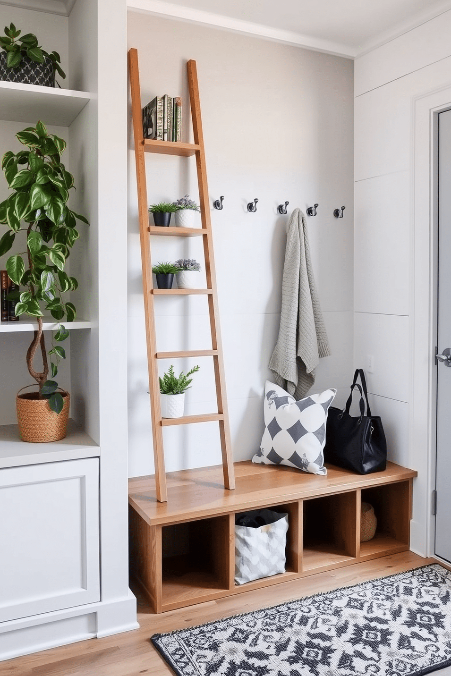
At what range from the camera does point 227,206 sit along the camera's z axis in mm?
2917

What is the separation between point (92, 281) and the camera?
228 centimetres

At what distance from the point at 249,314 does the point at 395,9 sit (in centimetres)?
155

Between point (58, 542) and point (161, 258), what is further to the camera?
point (161, 258)

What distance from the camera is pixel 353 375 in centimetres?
332

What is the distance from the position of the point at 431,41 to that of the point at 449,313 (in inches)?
48.7

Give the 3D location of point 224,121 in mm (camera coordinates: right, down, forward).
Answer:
(-4, -1036, 2883)

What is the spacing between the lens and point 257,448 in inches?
121

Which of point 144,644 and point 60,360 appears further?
point 60,360

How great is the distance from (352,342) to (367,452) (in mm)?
695

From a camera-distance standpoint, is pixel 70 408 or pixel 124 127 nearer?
pixel 124 127

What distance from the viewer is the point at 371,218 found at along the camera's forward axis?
124 inches

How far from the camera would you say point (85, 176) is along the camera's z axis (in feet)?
7.75

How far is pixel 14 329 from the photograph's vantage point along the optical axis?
212 cm

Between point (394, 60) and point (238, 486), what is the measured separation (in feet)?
7.13

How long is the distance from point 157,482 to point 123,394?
0.43 metres

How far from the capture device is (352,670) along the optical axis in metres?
2.03

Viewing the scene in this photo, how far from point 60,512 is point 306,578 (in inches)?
45.9

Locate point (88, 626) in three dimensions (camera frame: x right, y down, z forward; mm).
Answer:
(-512, 1073, 2258)

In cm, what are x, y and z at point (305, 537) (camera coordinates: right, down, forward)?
(41, 102, 309)

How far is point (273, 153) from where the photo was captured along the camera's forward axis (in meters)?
3.03
